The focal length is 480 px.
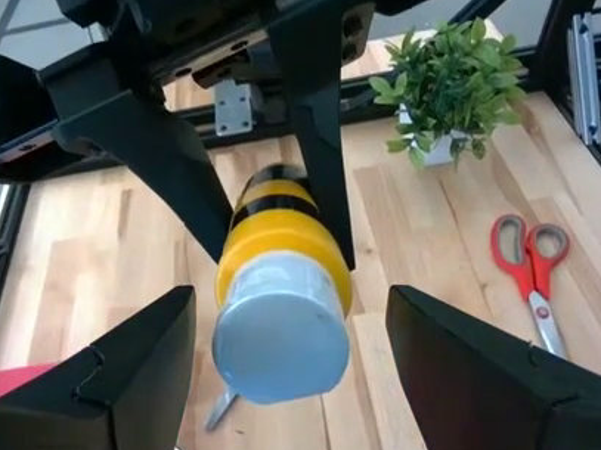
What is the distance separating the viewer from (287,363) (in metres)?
0.098

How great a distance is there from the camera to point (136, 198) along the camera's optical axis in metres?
0.619

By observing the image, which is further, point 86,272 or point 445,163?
point 445,163

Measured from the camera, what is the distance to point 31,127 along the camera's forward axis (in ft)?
0.466

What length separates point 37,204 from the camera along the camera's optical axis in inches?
24.73

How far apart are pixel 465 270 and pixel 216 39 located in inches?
17.21

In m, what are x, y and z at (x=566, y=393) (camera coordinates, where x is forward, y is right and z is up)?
(0.064, 0.034, -0.021)

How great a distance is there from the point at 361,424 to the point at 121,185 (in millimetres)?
430

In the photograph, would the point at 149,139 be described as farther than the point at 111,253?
No

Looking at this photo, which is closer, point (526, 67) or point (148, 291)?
point (148, 291)

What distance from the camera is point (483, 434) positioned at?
2.94 inches

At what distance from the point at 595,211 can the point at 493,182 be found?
10.6 cm

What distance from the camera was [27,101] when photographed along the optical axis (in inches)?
5.45

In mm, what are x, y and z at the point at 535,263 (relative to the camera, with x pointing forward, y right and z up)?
(512, 237, -39)

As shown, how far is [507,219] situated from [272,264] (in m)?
0.503

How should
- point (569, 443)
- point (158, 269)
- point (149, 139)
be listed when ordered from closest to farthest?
point (569, 443) < point (149, 139) < point (158, 269)

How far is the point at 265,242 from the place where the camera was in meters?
0.113

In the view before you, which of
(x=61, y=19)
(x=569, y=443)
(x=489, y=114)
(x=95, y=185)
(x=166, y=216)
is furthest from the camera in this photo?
(x=61, y=19)

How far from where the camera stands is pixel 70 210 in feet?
2.020

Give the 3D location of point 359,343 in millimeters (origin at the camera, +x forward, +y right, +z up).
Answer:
(480, 56, -116)

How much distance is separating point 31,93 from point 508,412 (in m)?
0.149

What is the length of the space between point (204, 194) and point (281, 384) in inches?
2.59

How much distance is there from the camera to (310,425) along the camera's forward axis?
1.428ft
